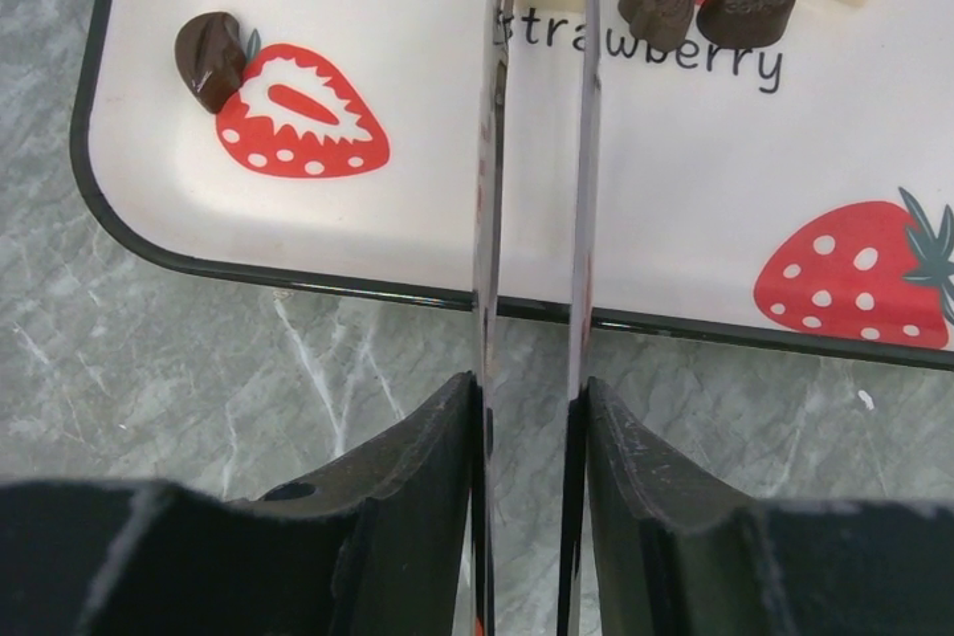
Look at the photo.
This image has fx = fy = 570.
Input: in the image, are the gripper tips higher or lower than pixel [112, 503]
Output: higher
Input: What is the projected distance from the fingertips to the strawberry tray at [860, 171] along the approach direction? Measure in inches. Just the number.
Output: 4
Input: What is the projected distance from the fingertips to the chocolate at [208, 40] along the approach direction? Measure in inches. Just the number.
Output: 4
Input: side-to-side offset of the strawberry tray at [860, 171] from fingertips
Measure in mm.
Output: right: 118
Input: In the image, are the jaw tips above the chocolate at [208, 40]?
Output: no
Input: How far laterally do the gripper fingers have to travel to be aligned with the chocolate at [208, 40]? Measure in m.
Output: left: 0.11
